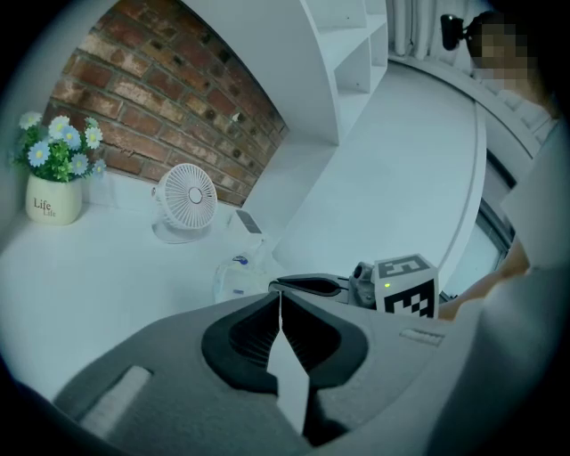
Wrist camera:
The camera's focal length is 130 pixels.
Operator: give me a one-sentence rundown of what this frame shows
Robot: A fisheye view past a gripper's jaws shows a white desk with a small fan and a pot of flowers against a brick-patterned wall, with a second gripper bearing a black-and-white marker cube and a person at the right.
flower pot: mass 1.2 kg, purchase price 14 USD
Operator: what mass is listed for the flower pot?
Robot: 1.2 kg
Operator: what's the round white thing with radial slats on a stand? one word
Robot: Fan
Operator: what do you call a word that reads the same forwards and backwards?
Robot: A palindrome
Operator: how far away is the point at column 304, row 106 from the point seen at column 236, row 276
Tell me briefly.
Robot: 0.494 meters or so.
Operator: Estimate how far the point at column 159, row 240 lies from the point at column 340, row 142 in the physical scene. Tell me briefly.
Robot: They're about 0.636 meters apart.
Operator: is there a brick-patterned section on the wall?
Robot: Yes, there is.
